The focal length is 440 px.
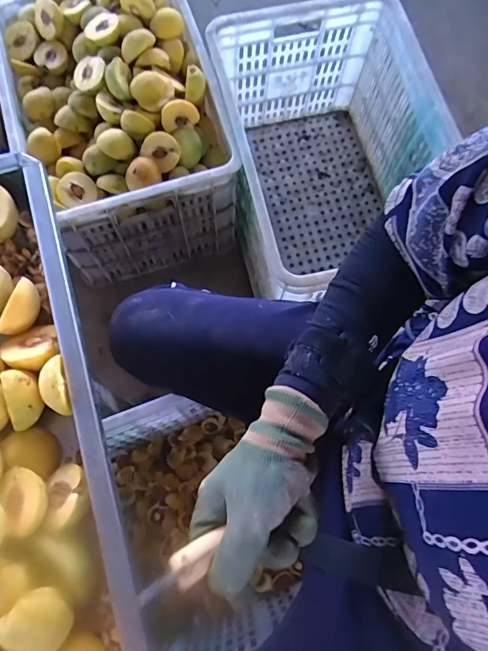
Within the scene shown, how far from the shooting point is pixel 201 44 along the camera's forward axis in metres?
0.768

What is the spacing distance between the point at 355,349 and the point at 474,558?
0.154 meters

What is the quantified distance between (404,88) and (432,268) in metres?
0.624

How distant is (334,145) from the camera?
101.5 cm

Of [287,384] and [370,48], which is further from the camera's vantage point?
[370,48]

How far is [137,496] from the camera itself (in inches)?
30.60

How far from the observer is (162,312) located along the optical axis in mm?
476

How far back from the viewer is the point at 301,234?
955mm

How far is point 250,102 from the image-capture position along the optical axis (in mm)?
945

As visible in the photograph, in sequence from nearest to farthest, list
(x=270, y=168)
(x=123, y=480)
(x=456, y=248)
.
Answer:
(x=456, y=248) → (x=123, y=480) → (x=270, y=168)

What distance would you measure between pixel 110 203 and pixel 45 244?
0.794 ft

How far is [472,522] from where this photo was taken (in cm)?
25.8

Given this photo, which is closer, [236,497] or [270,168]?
[236,497]

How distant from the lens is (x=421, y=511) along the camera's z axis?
0.298 m

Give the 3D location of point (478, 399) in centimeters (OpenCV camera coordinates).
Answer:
(13.3, 4.2, 25.9)

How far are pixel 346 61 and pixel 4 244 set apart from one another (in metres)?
0.764

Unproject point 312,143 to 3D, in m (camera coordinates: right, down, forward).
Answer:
(0.154, -0.414, 1.018)

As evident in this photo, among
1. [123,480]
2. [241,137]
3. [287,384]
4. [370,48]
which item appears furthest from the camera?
[370,48]

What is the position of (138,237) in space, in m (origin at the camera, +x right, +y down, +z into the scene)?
(-0.195, -0.162, 0.807)

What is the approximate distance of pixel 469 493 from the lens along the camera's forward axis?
262mm

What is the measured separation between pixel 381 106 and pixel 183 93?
40.7 cm

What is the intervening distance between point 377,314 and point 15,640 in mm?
392

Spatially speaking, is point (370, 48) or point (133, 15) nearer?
point (133, 15)
